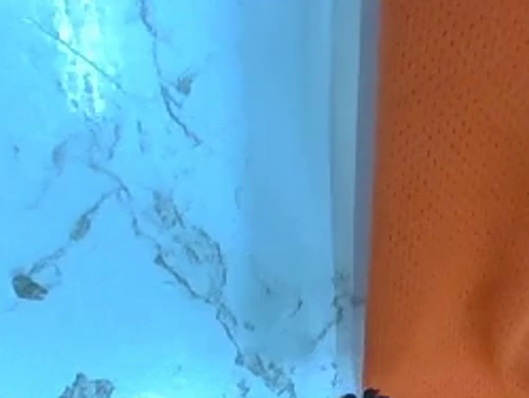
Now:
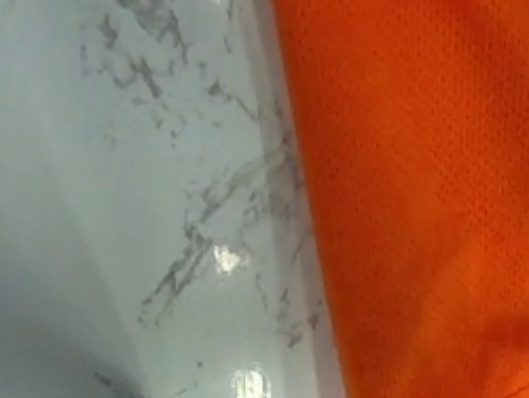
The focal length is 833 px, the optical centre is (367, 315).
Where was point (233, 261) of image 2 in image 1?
out of view
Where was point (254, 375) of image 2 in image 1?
out of view
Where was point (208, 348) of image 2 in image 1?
out of view
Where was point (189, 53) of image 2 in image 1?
out of view
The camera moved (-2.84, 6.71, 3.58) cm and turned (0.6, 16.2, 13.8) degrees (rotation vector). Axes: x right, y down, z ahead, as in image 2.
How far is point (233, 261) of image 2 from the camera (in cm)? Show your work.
In image 1: out of view, so can't triangulate
Depth ≈ 14.5 cm
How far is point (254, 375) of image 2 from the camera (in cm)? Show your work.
In image 1: out of view, so can't triangulate
Depth ≈ 15.9 cm
